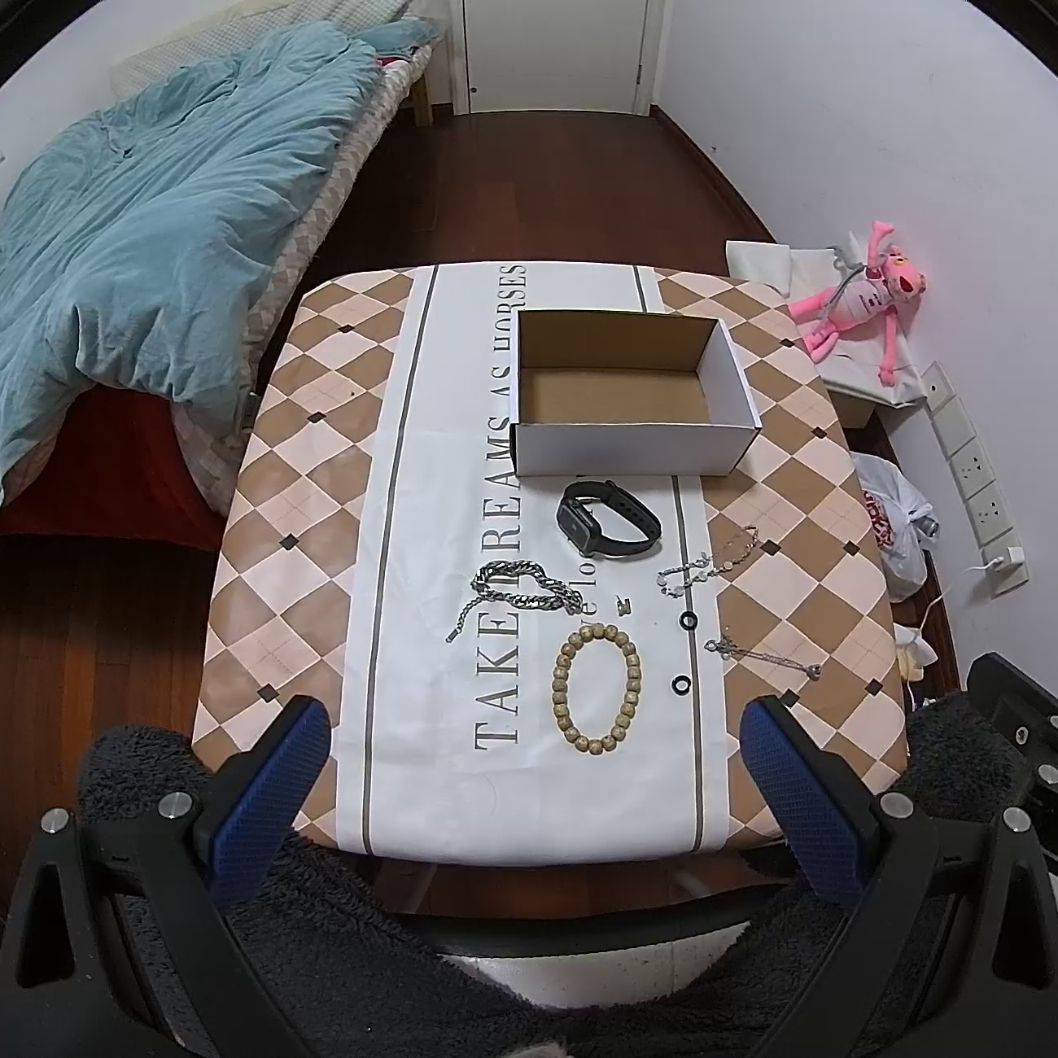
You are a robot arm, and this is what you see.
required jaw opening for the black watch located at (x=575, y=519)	75 mm.
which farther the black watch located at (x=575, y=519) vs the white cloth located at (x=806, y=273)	The white cloth.
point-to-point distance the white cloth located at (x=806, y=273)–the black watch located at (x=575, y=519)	987 mm.
